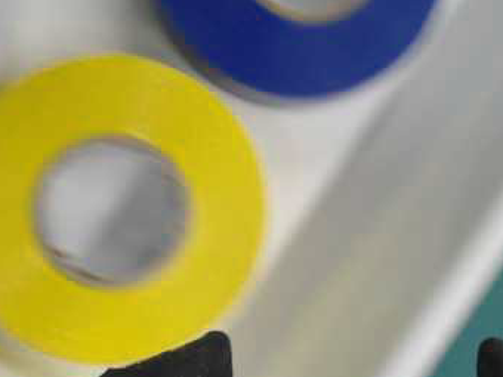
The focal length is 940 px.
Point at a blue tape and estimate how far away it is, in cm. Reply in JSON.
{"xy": [277, 55], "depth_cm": 22.9}
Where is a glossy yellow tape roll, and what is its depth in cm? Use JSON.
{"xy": [129, 98], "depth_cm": 22.1}
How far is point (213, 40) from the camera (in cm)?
22.5
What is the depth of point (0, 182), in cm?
21.5
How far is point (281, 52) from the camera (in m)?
0.23
